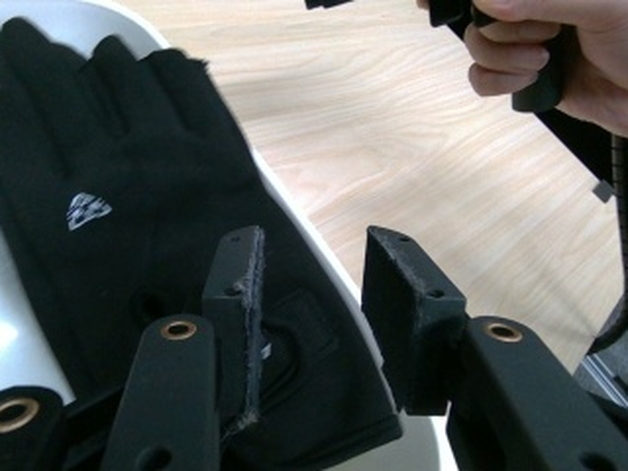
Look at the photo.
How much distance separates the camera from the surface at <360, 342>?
15.0 centimetres
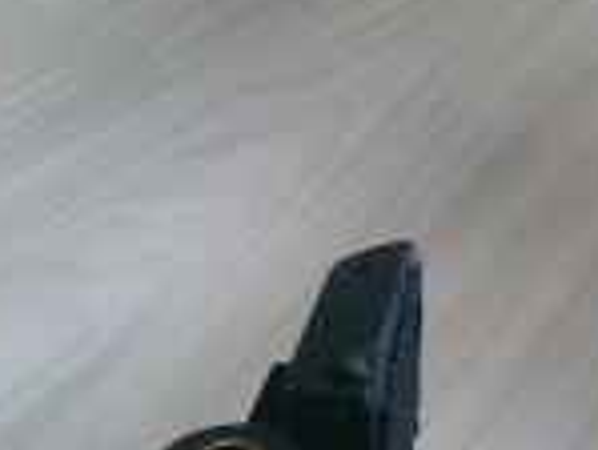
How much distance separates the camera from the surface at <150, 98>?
29.6 centimetres
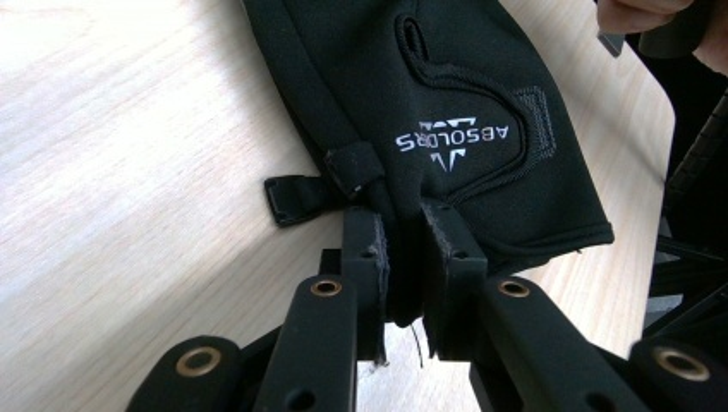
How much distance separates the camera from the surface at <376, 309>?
7.3 centimetres
